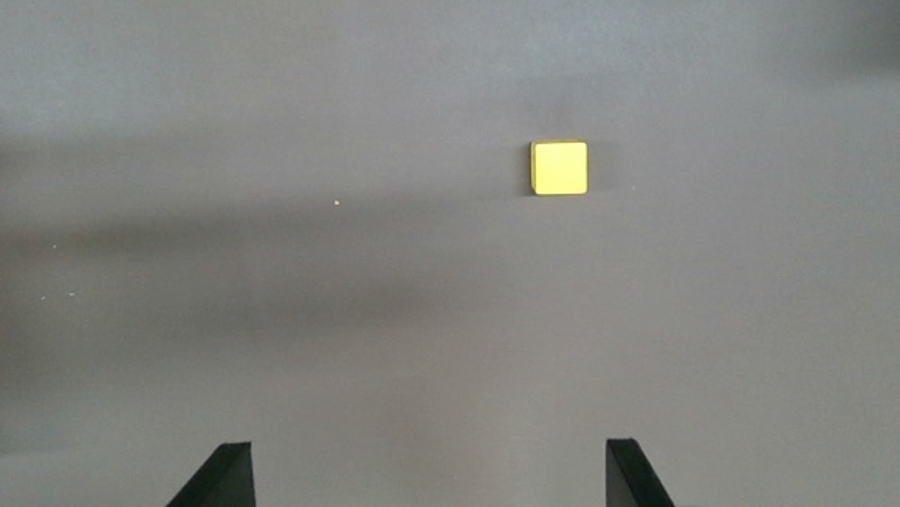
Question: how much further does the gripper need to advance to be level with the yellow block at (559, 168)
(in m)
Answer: around 0.426 m

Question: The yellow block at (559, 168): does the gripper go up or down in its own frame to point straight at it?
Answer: up

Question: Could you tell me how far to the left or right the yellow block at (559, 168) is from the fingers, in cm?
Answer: right: 10.2 cm

